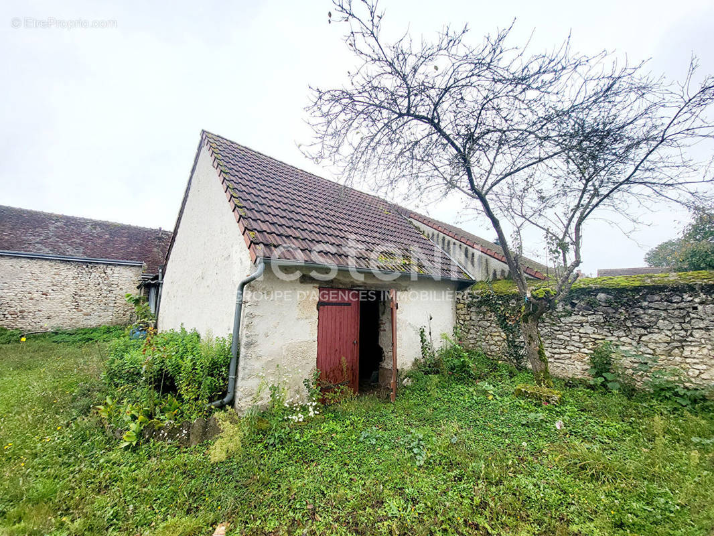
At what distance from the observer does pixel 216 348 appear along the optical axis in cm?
411

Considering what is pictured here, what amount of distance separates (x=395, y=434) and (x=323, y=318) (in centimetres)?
217

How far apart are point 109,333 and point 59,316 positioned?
89.9 inches

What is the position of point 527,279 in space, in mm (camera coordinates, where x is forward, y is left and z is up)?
(7078, -4462, -307)

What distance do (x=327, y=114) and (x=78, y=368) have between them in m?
8.04

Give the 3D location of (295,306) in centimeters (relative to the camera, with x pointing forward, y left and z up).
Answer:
(451, 102, -64)

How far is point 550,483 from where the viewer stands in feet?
9.36

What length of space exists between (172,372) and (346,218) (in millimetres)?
4587

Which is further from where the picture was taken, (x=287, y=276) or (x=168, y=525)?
(x=287, y=276)

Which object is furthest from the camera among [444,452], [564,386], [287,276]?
[564,386]

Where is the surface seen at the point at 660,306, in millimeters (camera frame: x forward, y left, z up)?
(4926, -5534, -702)

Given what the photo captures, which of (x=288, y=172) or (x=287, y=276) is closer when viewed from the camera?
(x=287, y=276)

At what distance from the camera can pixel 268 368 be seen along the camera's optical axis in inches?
163

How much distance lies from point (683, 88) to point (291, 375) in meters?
7.63

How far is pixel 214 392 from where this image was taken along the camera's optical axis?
13.0ft

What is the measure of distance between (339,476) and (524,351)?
17.5ft

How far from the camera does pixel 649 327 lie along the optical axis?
5.00 m

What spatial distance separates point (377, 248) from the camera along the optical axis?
241 inches

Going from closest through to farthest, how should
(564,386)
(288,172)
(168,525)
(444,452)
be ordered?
1. (168,525)
2. (444,452)
3. (564,386)
4. (288,172)

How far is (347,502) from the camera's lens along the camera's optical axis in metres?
2.69

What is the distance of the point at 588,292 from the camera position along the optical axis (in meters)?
5.63

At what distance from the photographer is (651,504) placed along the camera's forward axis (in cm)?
254

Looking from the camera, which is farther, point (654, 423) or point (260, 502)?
point (654, 423)
